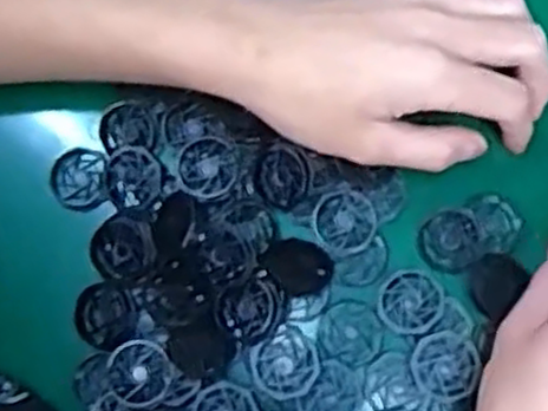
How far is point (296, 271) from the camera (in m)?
0.43
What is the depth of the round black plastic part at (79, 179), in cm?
46.0
